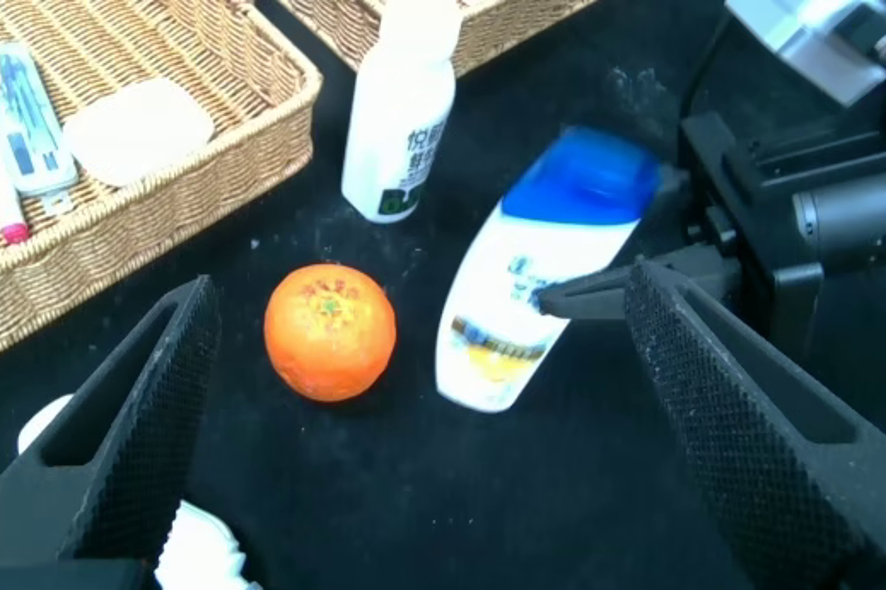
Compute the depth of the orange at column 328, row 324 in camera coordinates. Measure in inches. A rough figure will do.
11
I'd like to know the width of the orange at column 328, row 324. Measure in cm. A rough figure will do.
7
